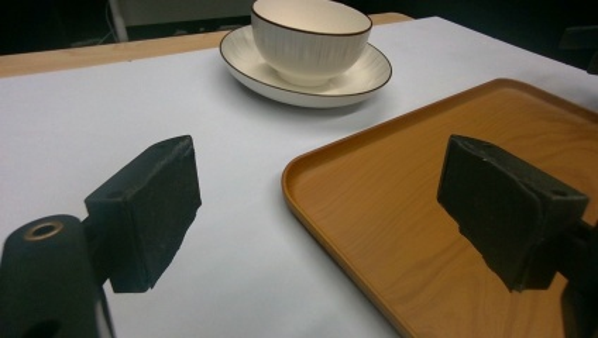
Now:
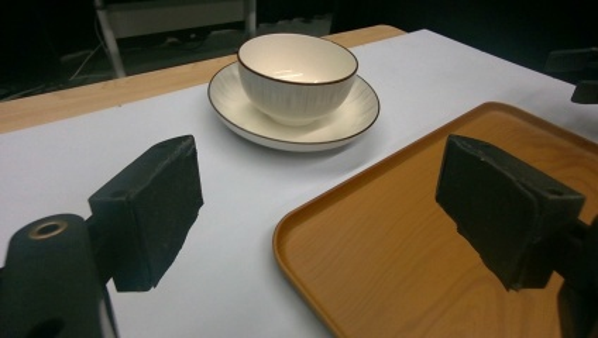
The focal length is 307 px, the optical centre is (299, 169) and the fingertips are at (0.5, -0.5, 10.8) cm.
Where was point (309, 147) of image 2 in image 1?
[320, 100]
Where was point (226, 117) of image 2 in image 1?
[238, 69]
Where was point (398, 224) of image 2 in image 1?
[406, 178]
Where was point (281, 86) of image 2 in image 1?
[294, 37]
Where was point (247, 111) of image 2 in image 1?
[259, 71]
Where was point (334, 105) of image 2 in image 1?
[346, 65]
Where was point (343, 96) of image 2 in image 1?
[355, 56]
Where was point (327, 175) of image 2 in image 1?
[337, 130]
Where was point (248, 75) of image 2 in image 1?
[262, 26]
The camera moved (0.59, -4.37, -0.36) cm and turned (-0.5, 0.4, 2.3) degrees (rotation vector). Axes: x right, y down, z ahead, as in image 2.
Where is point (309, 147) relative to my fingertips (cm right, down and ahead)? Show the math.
In image 1: (320, 100)
Lens distortion: small
Without the rotation = (320, 100) rotated by (0.5, -0.4, -2.3) degrees = (315, 96)
Parallax in y = 96 - 147 = -51 px
Pixels from centre = 96 - 169 = -73 px
Depth = (focal length · move down - pixels from centre · move ahead) / parallax = (307 · (-4.37) - (-73) · (-0.36)) / (-51) = (-1341.59 - 26.28) / (-51) = -1367.87 / (-51) = 26.8 cm
Right of the camera = (x - centre x) · depth / focal length = (309 - 299) · 26.8 / 307 = 0.9 cm
Down from the camera = (y - centre y) · depth / focal length = (147 - 169) · 26.8 / 307 = -1.9 cm
From the fingertips = (right, down, depth) - fingertips = (0.9, -1.9, 26.8) - (0.5, -0.5, 10.8) = (0.4, -1.4, 16.0) cm
Would the fingertips close on that exact spot? no
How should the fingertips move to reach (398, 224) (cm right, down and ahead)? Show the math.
In image 1: (406, 178)
Lens distortion: small
Without the rotation = (406, 178) rotated by (0.5, -0.4, -2.3) degrees = (404, 171)
Parallax in y = 171 - 224 = -53 px
Pixels from centre = 171 - 169 = 2 px
Depth = (focal length · move down - pixels from centre · move ahead) / parallax = (307 · (-4.37) - 2 · (-0.36)) / (-53) = (-1341.59 - (-0.72)) / (-53) = -1340.87 / (-53) = 25.3 cm
Right of the camera = (x - centre x) · depth / focal length = (398 - 299) · 25.3 / 307 = 8.2 cm
Down from the camera = (y - centre y) · depth / focal length = (224 - 169) · 25.3 / 307 = 4.5 cm
From the fingertips = (right, down, depth) - fingertips = (8.2, 4.5, 25.3) - (0.5, -0.5, 10.8) = (7.7, 5.0, 14.5) cm
Would the fingertips close on that exact spot? no
